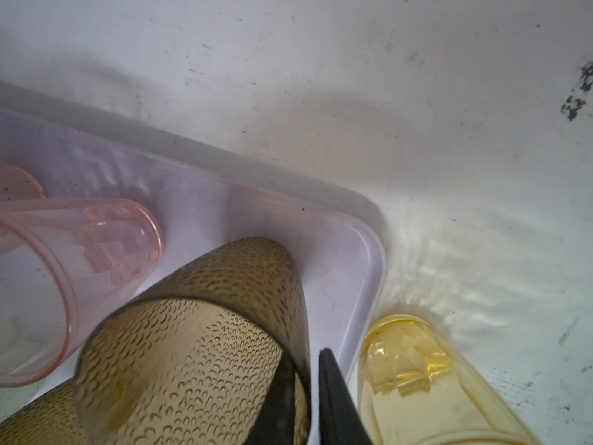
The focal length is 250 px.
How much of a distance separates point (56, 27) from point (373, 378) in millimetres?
264

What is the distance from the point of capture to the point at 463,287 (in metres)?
0.168

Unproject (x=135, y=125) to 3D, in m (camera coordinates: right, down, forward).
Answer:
(-0.100, -0.057, 0.160)

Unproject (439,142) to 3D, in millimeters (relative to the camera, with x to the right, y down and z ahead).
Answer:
(87, -45, 147)

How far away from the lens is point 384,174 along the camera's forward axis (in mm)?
154

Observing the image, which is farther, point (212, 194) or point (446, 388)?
point (212, 194)

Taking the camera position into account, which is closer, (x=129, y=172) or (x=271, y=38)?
(x=271, y=38)

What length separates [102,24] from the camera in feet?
0.487

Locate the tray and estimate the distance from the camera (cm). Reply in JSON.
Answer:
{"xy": [222, 193], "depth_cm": 16.3}

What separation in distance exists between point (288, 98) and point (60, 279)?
13.3 centimetres

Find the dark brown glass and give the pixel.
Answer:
(191,338)

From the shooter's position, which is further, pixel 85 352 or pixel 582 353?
pixel 582 353

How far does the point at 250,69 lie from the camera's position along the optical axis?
0.146 meters

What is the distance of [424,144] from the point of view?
0.148m

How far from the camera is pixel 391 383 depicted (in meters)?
0.126

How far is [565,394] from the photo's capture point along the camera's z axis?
0.179m

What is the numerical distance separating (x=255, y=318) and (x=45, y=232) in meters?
0.095

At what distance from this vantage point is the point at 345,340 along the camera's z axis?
181mm

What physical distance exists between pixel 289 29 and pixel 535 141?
0.158m
